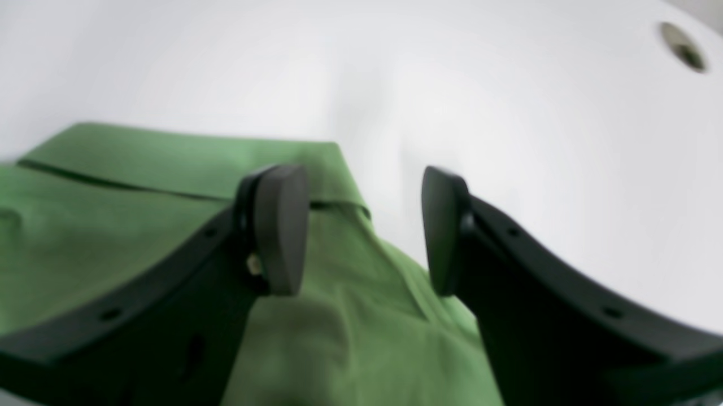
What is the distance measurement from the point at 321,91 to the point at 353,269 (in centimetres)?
13.1

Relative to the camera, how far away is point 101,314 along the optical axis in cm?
5.4

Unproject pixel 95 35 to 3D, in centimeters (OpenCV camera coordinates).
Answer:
(-18.5, -11.7, 21.2)

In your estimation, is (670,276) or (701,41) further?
(701,41)

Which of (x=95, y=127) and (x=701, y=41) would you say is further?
(x=701, y=41)

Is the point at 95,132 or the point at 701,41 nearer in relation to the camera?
the point at 95,132

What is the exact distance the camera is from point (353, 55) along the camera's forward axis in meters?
0.235

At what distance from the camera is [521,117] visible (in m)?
0.236

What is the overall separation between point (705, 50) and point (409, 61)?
0.979 ft

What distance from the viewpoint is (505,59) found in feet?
0.829

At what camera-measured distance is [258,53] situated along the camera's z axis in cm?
22.5

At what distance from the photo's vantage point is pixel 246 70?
0.219 metres

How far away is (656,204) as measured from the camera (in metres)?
0.223

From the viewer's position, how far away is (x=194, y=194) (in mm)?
170

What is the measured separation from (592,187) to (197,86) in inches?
11.32

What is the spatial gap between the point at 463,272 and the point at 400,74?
0.620 ft

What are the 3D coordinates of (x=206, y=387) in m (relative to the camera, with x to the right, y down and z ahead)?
(-0.037, 0.044, 0.073)

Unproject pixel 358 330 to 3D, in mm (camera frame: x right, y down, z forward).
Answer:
(-2, 63, 155)

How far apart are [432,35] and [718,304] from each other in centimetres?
27.9

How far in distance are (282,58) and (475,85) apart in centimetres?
14.8

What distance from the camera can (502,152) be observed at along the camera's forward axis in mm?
224
